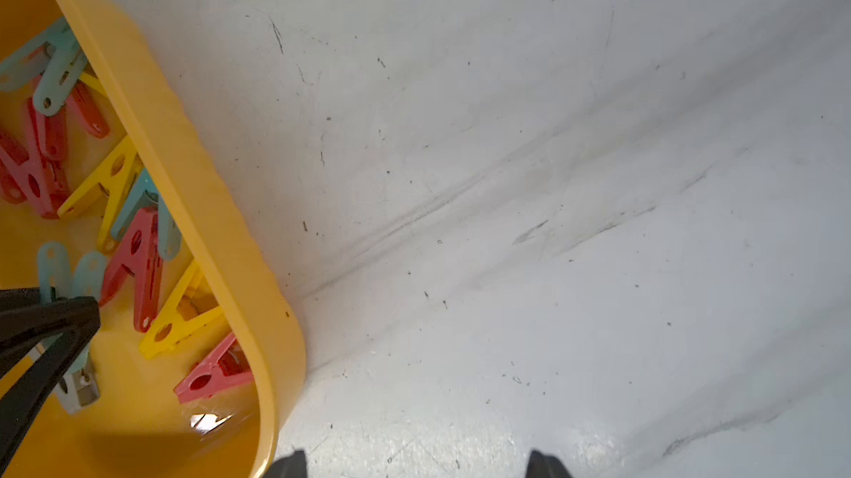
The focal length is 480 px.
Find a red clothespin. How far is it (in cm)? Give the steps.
Pixel: (137, 259)
Edges: (109, 263), (161, 272)
Apparent span = sqrt((161 - 109)^2 + (272 - 263)^2) = 53 px
Real span ≈ 2.4 cm
Distance = focal length * real span / apparent span = 480 * 2.4 / 53 = 21.7 cm
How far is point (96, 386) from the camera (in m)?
0.247
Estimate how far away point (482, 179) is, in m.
0.218
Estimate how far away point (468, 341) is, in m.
0.221
